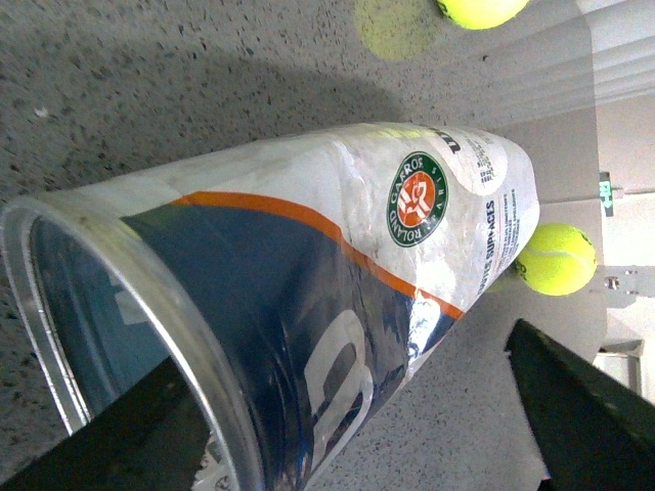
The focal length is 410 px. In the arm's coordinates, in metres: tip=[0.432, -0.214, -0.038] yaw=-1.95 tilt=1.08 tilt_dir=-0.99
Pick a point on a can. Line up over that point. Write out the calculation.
Can: pixel (325, 224)
Going straight down, the gripper lands at: (362, 337)
Offset right in the image ≈ -0.018 m
Offset up in the image ≈ 0.024 m
Image right, in the arm's axes = (cos(yaw), sin(yaw)) = (cos(-1.95), sin(-1.95)) = (-0.370, -0.929)
Image up, in the arm's axes = (-sin(yaw), cos(yaw)) = (0.929, -0.370)
Move = offset right * image right + offset up * image up = -0.018 * (-0.370, -0.929) + 0.024 * (0.929, -0.370) = (0.029, 0.008) m
Target = tip + move = (0.432, -0.214) + (0.029, 0.008) = (0.461, -0.206) m
Length of the move = sqrt(0.029^2 + 0.008^2) = 0.030 m
Lined up already (within 0.02 m)? 0.030 >= 0.02, so no
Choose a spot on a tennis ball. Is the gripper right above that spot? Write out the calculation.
Tennis ball: pixel (556, 263)
Going straight down, the gripper lands at: (362, 337)
Offset right in the image ≈ 0.306 m
Offset up in the image ≈ 0.086 m
Image right, in the arm's axes = (cos(yaw), sin(yaw)) = (cos(-1.95), sin(-1.95)) = (-0.370, -0.929)
Image up, in the arm's axes = (-sin(yaw), cos(yaw)) = (0.929, -0.370)
Move = offset right * image right + offset up * image up = 0.306 * (-0.370, -0.929) + 0.086 * (0.929, -0.370) = (-0.033, -0.316) m
Target = tip + move = (0.432, -0.214) + (-0.033, -0.316) = (0.399, -0.530) m
Length of the move = sqrt((-0.033)^2 + (-0.316)^2) = 0.318 m
Lined up (within 0.02 m)? 0.318 >= 0.02, so no
